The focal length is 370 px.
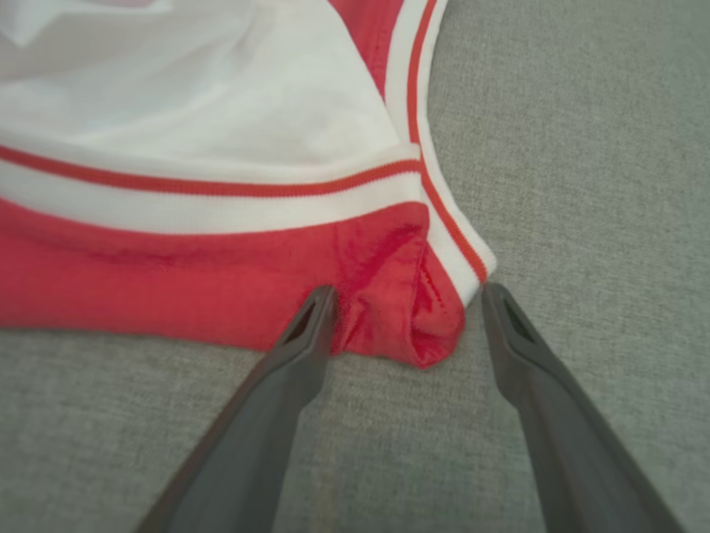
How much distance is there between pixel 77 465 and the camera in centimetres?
8.8

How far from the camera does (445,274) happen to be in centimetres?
10.3

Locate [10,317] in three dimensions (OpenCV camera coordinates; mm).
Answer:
(-87, 13, 98)

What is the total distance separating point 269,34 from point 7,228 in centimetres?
9.5

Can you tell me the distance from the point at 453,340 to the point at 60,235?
0.360ft

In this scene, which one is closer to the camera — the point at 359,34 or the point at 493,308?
the point at 493,308

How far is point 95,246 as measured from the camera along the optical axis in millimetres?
103

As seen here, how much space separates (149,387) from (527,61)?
7.12 inches

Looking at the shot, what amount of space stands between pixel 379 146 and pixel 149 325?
8.0 cm

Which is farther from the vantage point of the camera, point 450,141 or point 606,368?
point 450,141

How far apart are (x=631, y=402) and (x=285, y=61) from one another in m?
0.148

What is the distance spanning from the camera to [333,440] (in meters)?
0.091

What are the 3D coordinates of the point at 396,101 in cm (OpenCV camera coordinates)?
(1.5, -5.8, 12.7)

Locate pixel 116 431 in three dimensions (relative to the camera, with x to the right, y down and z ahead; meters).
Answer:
(-0.056, 0.039, 0.091)

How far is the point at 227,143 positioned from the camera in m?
0.113

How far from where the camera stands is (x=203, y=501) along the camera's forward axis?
5.6cm

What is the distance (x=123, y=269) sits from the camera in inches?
4.05

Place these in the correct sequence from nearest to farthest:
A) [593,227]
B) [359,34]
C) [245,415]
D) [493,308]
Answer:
[245,415], [493,308], [593,227], [359,34]

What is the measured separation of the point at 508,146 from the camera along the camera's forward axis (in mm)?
128

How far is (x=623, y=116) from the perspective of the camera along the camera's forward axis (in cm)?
13.9

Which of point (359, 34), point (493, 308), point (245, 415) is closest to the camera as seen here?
point (245, 415)

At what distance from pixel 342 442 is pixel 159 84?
12.2 cm
